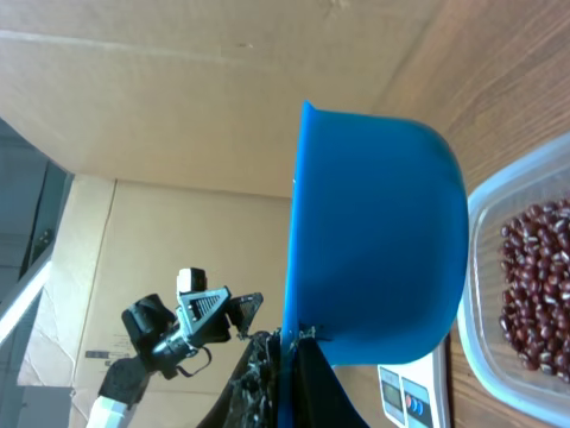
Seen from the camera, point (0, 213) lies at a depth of 327.8 cm.
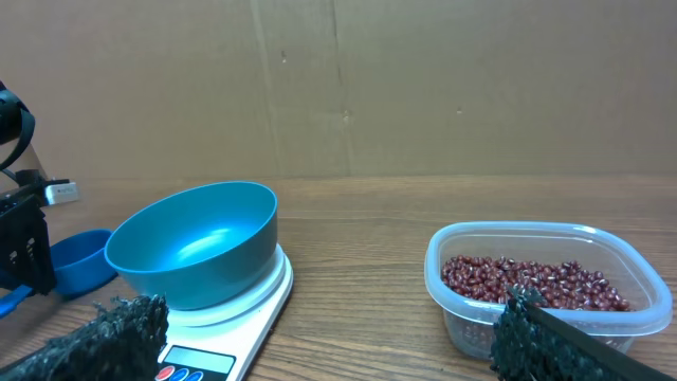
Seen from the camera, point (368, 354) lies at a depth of 29.8 cm.
